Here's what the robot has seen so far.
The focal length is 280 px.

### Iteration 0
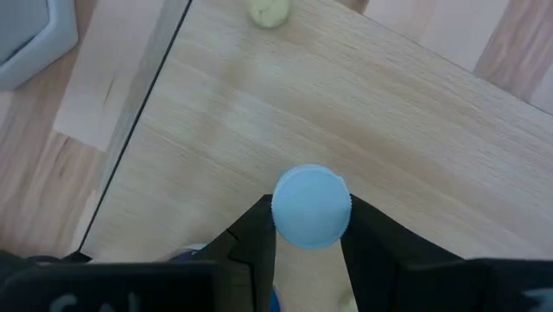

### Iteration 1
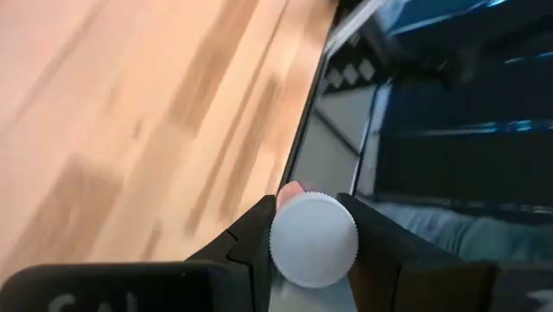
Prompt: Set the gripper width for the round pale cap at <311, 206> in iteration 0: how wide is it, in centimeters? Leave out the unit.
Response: 2.6

